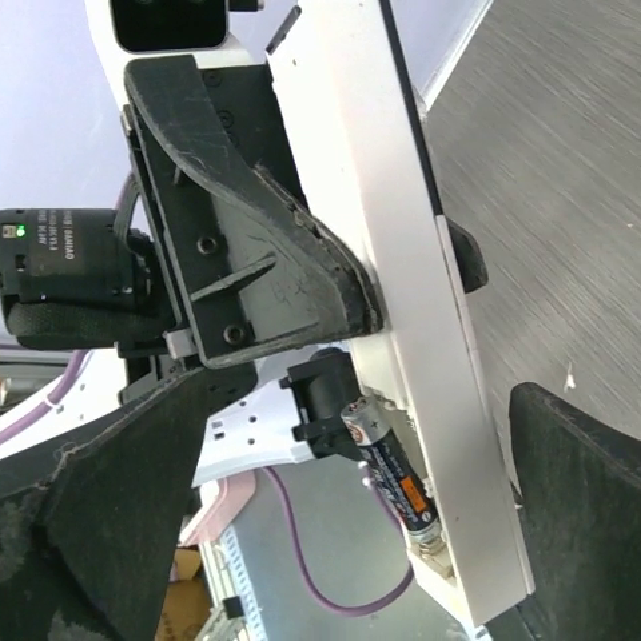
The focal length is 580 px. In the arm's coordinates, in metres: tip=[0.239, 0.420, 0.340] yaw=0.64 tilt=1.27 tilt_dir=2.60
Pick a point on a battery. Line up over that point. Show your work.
Battery: at (398, 481)
Going straight down, the gripper lands at: (363, 388)
Error right in the image ~ 0.006 m
Error up in the image ~ -0.023 m
Image right, in the arm's axes = (cos(yaw), sin(yaw)) = (cos(0.64), sin(0.64)) = (0.802, 0.597)
Image up, in the arm's axes = (-sin(yaw), cos(yaw)) = (-0.597, 0.802)
Move = error right * image right + error up * image up = 0.006 * (0.802, 0.597) + (-0.023) * (-0.597, 0.802) = (0.019, -0.015) m
Goal = tip + move = (0.239, 0.420) + (0.019, -0.015) = (0.258, 0.405) m
Distance to move = sqrt(0.019**2 + (-0.015)**2) = 0.024 m
Lined up before moving (within 0.02 m)? 0.024 >= 0.02, so no
